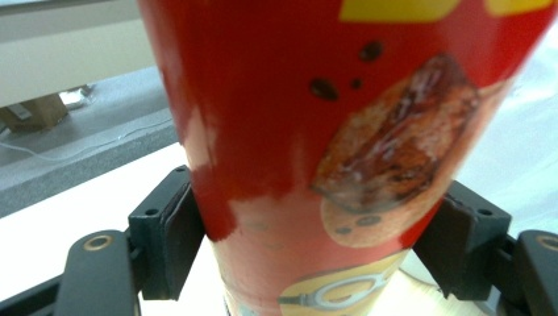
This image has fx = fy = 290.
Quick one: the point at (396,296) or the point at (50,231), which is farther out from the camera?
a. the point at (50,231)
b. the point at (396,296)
a. the point at (50,231)
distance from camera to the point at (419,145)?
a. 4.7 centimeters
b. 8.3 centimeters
a. 4.7 centimeters
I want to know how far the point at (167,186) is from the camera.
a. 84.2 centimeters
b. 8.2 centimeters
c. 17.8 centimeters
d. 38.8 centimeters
b. 8.2 centimeters
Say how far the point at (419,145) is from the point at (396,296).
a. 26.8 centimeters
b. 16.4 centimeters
a. 26.8 centimeters
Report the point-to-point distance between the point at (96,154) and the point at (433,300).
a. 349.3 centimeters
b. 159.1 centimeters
b. 159.1 centimeters
